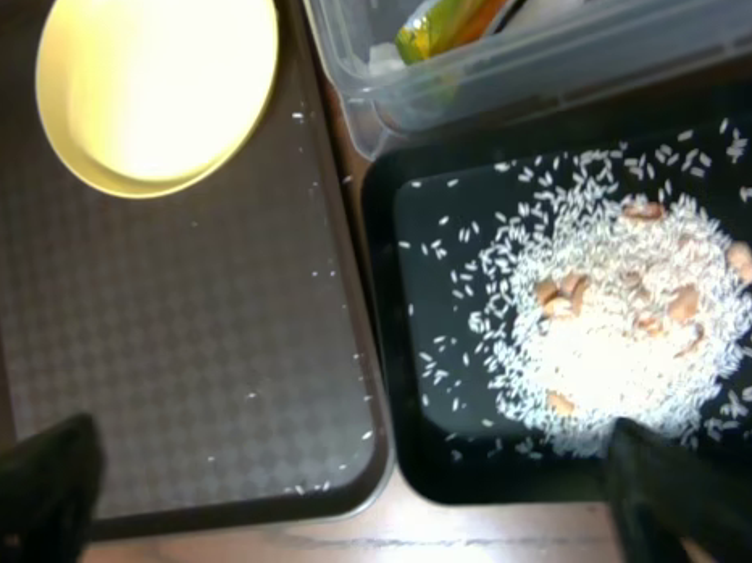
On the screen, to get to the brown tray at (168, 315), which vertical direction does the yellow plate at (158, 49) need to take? down
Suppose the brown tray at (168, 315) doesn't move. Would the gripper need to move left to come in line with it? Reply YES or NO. YES
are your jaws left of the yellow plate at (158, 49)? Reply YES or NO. NO
